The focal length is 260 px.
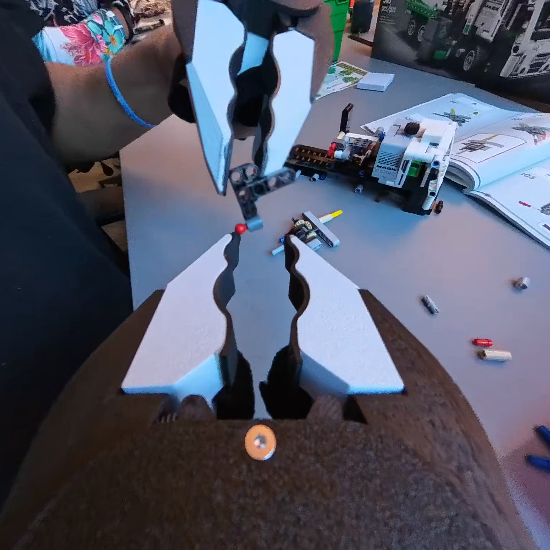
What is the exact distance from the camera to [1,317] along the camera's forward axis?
0.552 feet

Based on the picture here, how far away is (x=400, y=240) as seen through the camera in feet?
0.861

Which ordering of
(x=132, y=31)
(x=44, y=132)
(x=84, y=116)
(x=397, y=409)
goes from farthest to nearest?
(x=132, y=31), (x=84, y=116), (x=44, y=132), (x=397, y=409)

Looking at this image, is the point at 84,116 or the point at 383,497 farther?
the point at 84,116

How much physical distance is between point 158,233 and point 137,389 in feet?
0.880

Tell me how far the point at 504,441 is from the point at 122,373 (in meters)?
0.221

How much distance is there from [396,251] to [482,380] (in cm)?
12.0

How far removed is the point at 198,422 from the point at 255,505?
1.7cm

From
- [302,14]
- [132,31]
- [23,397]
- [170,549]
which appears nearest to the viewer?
[170,549]

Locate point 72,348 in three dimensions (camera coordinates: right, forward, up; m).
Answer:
(-0.164, 0.205, -0.059)

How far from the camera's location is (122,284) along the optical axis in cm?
25.5

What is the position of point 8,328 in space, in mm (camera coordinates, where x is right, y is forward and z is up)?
(-183, 171, -36)

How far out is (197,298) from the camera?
8.9cm

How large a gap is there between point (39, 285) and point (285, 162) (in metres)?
0.290

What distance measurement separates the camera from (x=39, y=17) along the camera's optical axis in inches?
26.93

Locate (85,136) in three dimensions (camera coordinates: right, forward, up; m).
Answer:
(-0.222, 0.285, 0.163)

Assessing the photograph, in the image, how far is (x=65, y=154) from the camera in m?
0.299

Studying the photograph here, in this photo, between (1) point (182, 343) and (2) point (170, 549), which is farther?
(1) point (182, 343)

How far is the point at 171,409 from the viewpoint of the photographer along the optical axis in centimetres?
6.3

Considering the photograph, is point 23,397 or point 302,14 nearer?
point 302,14

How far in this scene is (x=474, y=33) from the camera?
15.38 inches

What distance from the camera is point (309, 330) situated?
0.079 m

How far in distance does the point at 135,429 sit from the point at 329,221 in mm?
264
